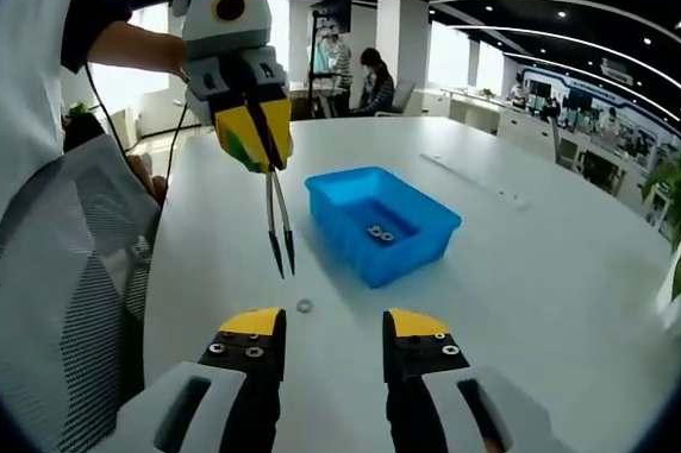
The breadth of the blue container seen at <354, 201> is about 17.6 cm.
